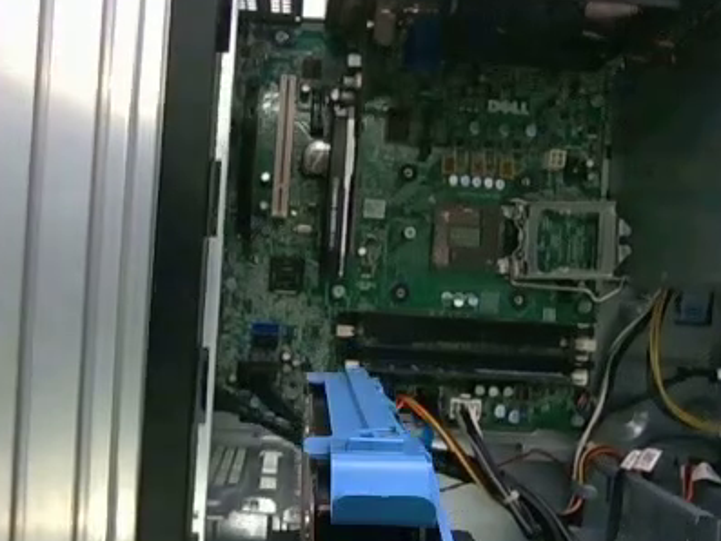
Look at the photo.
The extra depth of the spot at 365,264 over the spot at 647,6 is 127 millimeters.
Measured from the camera, the blue bracket at 378,531 is 127 millimeters away.
Measured from the camera, the closer of the spot at 171,182 and the spot at 144,251 is the spot at 171,182.
The distance of the blue bracket at 378,531 from the spot at 89,449 is about 372 millimeters.
Looking through the camera, the spot at 620,514 is about 399 millimeters away.
From the lens, the spot at 438,227 is about 456 millimeters away.
The distance of the spot at 365,264 from the spot at 438,227 is about 51 millimeters.
